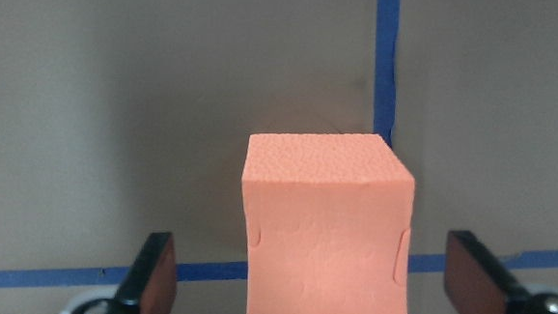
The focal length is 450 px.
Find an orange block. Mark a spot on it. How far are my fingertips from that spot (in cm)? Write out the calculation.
Where the fingertips would meet: at (309, 243), depth ≈ 15.9 cm
Orange block: at (327, 198), depth ≈ 15.6 cm
Forward = object depth - fingertip depth = 15.6 - 15.9 = -0.3 cm
Right of the fingertips ≈ 0.6 cm
Down from the fingertips ≈ -1.6 cm
Total distance = sqrt(forward^2 + right^2 + down^2) = sqrt((-0.3)^2 + 0.6^2 + (-1.6)^2) = 1.7 cm
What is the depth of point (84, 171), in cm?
21.8
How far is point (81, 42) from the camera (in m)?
0.20
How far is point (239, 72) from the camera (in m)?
0.20
